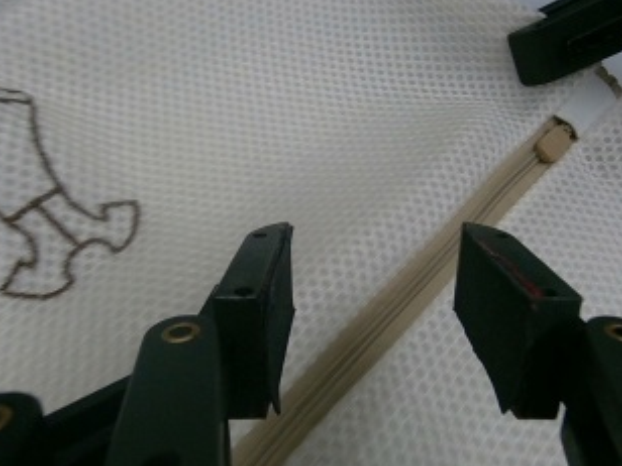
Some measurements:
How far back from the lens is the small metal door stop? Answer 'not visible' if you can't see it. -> not visible
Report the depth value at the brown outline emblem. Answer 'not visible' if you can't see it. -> About 153 millimeters.
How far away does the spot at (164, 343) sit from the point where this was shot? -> About 69 millimeters.
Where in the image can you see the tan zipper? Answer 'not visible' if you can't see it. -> (410, 303)
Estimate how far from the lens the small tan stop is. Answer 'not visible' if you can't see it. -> About 188 millimeters.
